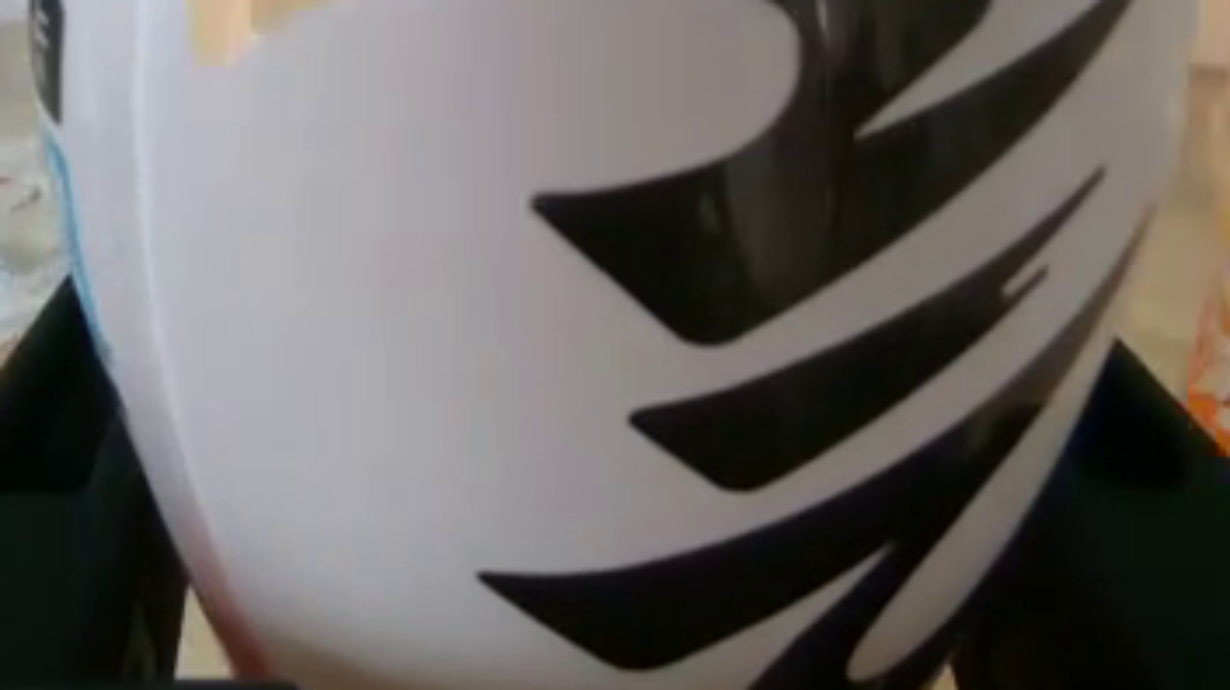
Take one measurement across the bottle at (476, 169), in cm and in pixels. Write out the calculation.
Physical size ~ 6.6 cm
Endpoints: (57, 169), (1165, 169)
Apparent size = 1165 - 57 = 1108 px
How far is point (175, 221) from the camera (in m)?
0.06
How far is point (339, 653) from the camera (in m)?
0.07
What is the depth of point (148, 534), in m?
0.08
